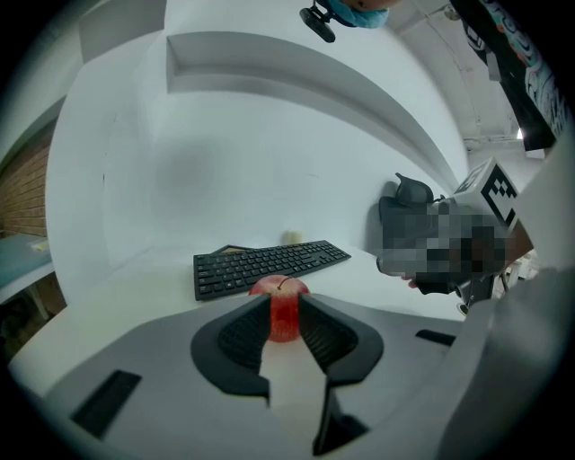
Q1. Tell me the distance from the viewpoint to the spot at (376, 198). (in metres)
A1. Roughly 0.644 metres.

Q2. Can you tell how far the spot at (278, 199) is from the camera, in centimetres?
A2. Roughly 48.1 centimetres.

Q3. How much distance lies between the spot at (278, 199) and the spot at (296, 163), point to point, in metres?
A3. Roughly 0.154 metres.

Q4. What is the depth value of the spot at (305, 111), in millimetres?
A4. Roughly 446 millimetres.

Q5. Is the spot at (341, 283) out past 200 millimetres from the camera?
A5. Yes.

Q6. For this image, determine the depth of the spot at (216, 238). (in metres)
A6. Roughly 0.436 metres.

